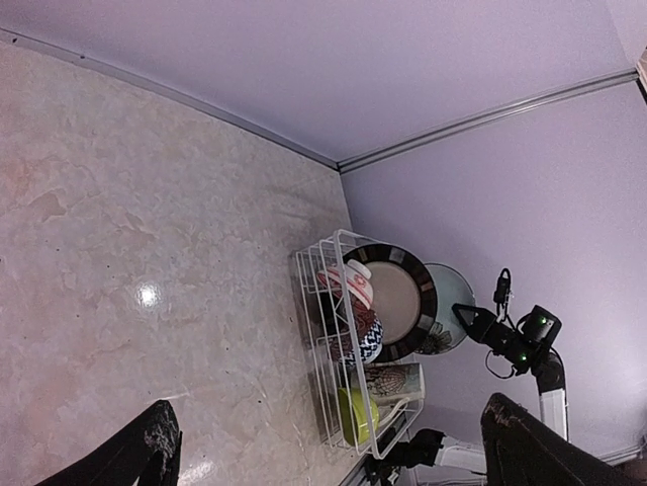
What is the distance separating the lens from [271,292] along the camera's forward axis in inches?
22.96

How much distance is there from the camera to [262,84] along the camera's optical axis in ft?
1.868

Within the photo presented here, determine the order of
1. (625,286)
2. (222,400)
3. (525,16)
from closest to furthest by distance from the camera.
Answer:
(222,400) → (525,16) → (625,286)

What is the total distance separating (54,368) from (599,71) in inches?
46.99

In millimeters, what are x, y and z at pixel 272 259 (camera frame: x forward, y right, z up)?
(611, -90, -27)

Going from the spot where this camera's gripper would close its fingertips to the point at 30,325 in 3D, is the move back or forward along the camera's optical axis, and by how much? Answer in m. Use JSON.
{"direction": "forward", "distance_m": 0.148}

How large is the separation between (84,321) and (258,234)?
337 mm

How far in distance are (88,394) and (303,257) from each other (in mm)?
482

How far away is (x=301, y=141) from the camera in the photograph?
33.12 inches

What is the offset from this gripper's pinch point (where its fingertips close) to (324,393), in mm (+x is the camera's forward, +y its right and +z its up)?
(536, -3, -228)

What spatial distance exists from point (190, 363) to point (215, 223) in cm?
20.8

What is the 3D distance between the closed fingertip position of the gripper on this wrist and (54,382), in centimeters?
30.2

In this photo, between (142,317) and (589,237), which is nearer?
(142,317)

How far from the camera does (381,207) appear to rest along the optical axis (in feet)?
3.318

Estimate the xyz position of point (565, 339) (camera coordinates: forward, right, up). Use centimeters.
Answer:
(75.8, 62.4, -24.8)

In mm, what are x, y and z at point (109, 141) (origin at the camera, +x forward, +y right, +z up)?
(368, -261, 124)

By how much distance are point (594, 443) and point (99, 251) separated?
1.184 meters

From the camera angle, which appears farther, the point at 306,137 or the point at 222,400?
the point at 306,137

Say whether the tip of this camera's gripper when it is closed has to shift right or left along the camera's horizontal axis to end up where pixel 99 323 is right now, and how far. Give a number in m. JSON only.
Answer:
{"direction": "left", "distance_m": 0.231}

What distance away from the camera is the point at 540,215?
2.648ft

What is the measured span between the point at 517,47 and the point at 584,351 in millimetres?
751

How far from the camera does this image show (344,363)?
1.866 feet

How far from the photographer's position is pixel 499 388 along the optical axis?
2.715 feet

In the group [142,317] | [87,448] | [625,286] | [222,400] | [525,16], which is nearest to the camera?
[87,448]

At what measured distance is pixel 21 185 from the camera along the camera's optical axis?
0.849ft

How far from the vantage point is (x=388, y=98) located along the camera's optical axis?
715 mm
